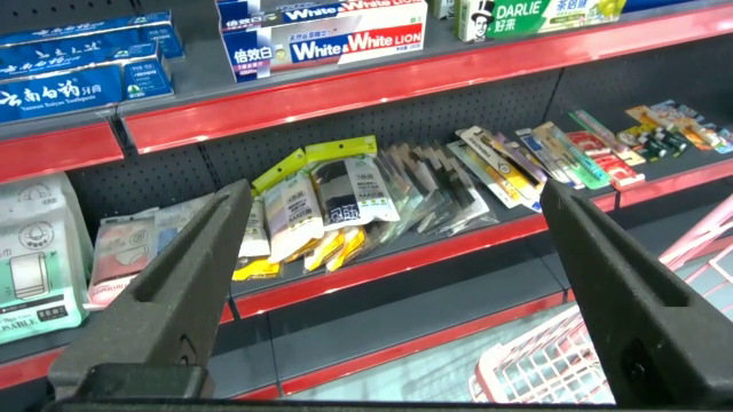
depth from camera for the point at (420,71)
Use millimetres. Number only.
453
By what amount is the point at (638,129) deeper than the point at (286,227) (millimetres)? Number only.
268
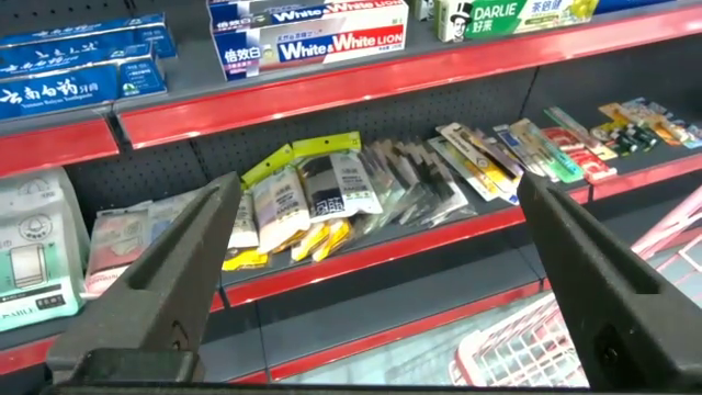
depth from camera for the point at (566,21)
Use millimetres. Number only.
497
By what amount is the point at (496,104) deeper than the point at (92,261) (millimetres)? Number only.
259
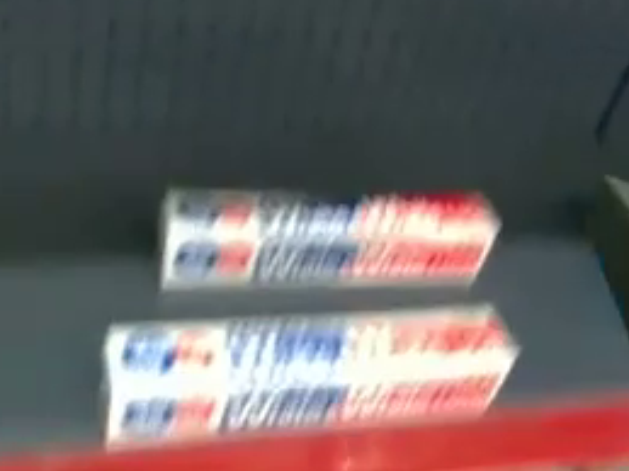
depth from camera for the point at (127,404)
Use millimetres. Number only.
368
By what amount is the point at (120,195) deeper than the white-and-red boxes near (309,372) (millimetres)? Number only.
154
